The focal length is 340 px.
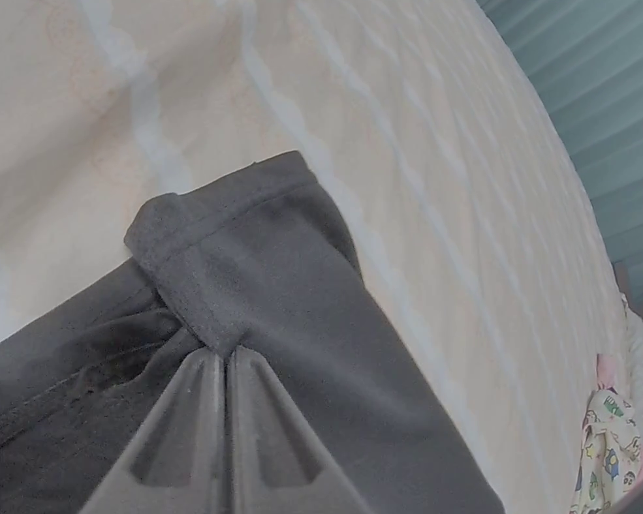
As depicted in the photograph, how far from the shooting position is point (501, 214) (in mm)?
337

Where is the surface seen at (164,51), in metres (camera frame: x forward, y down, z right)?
(0.115, -0.086, -0.063)

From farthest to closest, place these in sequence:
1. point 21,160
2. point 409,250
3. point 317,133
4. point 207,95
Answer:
point 409,250 → point 317,133 → point 207,95 → point 21,160

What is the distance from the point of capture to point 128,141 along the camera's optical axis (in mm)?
103

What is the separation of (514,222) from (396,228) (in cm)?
23.7

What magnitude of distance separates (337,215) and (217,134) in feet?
0.211

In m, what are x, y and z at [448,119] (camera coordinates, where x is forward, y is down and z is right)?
(0.305, -0.123, 0.125)

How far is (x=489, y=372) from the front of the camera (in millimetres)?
250

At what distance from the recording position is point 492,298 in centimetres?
27.6

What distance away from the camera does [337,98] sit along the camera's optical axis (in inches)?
7.44

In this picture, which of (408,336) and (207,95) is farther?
(408,336)

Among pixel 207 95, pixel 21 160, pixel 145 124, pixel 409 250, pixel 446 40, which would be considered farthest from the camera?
pixel 446 40

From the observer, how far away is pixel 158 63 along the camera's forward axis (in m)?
0.112

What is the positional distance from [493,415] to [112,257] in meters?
0.274

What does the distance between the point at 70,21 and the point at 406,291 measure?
21.2cm

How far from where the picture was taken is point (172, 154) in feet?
0.381

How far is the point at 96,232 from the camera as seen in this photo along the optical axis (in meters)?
0.091

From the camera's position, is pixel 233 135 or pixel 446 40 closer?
pixel 233 135

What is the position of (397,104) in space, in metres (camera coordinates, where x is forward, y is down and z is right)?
(0.243, -0.110, 0.062)

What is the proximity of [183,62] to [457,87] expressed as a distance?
34.8 centimetres

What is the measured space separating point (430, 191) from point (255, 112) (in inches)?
5.66

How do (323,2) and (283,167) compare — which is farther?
(323,2)

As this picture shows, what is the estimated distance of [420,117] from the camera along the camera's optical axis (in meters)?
0.264
